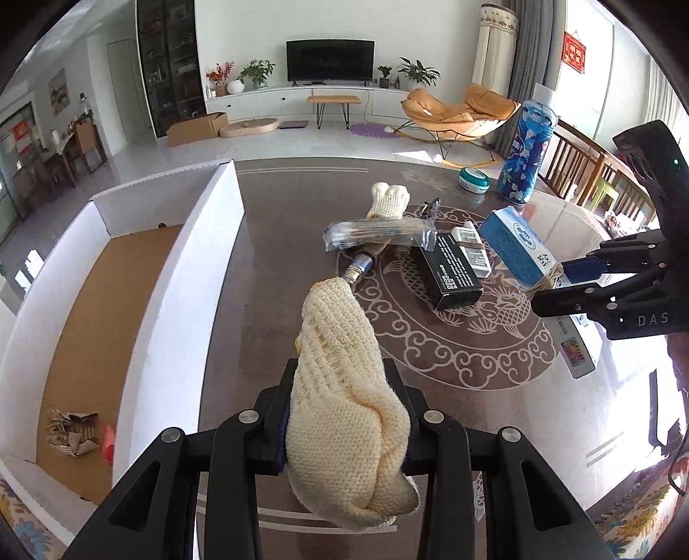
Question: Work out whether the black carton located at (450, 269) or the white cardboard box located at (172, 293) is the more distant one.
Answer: The black carton.

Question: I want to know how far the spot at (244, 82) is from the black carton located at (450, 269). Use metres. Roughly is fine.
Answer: ~3.01 metres.

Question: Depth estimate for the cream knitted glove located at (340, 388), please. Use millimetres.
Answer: ~82 millimetres.

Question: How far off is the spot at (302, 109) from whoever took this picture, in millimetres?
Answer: ~2188 millimetres.

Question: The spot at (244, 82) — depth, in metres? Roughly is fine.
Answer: ~1.97 metres.

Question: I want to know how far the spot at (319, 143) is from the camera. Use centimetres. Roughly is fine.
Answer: ~185 centimetres.

